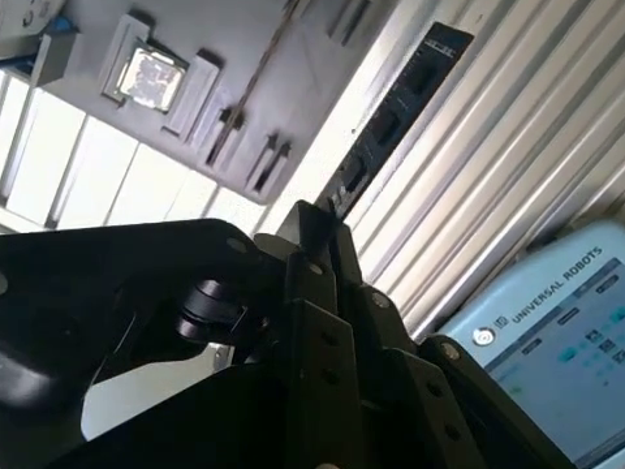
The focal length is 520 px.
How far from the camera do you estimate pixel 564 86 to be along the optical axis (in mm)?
348

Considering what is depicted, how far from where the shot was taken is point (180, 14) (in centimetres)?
32.0

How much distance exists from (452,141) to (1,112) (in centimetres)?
31.5

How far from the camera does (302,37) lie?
326 mm

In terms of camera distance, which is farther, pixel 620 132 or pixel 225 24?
pixel 620 132

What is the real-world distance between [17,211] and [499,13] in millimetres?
367

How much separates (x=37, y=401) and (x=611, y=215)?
1.376 feet

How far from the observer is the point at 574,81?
0.347 meters

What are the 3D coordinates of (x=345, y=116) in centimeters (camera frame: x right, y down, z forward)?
(2.2, -8.0, 35.6)

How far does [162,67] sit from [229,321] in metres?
0.262

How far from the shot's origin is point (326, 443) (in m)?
0.067

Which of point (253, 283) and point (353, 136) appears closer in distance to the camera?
point (253, 283)

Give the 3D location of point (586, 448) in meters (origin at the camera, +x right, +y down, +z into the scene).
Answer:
(0.244, 0.191, 0.454)

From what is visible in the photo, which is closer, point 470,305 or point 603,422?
point 470,305

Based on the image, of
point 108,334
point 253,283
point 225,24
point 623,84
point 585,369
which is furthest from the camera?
point 585,369

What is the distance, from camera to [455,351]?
117mm

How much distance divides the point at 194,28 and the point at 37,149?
5.79 inches

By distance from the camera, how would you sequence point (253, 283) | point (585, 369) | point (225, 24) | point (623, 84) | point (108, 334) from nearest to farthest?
point (108, 334) < point (253, 283) < point (225, 24) < point (623, 84) < point (585, 369)

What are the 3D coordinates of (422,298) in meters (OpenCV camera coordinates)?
(0.089, 0.053, 0.421)

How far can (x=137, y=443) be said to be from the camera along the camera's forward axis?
0.063 metres

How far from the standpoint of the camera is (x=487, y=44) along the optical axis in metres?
0.336

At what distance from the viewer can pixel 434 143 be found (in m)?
0.365

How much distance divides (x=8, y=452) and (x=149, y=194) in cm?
33.6
